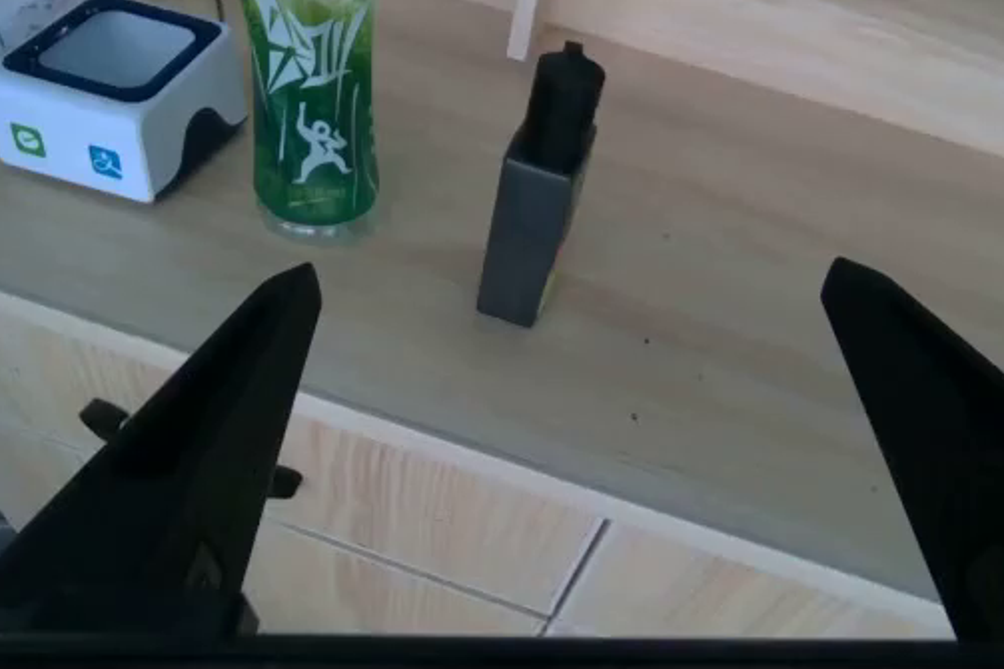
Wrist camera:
the small dark pump bottle at (545, 156) actual length (centimeters): 14.5
the small dark pump bottle at (545, 156)_width (centimeters): 3.5
less depth (the white scanner box at (112, 98) vs the small dark pump bottle at (545, 156)): small dark pump bottle
